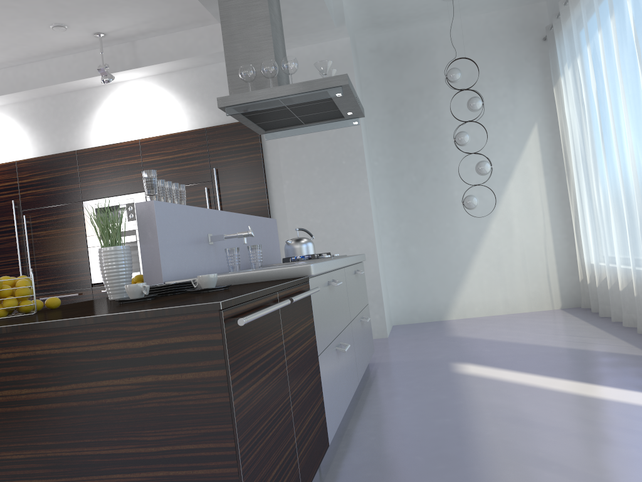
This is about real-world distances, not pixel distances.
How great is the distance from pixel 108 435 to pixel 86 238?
5390 millimetres

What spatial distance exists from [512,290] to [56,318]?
566cm

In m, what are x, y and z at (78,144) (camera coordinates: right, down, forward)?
(-2.84, -1.13, 6.50)

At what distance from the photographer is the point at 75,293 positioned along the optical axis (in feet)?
21.1

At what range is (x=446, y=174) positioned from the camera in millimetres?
6558

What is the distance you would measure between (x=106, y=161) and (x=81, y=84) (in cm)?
91

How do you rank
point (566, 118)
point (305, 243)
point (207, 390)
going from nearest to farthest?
point (207, 390), point (305, 243), point (566, 118)

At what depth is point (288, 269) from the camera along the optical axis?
2.53 meters

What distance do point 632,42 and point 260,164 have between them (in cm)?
358

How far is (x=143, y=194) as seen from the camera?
6278 mm

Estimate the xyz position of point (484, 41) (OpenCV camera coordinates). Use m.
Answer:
(1.91, -2.32, 6.48)

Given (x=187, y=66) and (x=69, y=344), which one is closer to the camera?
(x=69, y=344)

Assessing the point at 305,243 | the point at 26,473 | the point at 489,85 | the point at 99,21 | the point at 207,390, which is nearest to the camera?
the point at 207,390

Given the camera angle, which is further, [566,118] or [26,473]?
[566,118]

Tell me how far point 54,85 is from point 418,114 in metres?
4.18

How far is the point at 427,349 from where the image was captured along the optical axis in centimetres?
493

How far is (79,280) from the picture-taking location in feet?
21.1

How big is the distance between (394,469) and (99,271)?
4969mm

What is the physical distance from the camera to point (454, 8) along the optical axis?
6233 millimetres

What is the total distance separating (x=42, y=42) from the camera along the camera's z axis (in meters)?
5.80

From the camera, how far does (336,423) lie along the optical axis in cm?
272

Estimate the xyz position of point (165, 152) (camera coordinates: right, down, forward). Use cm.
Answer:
(-175, -99, 623)

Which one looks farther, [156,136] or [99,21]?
[156,136]
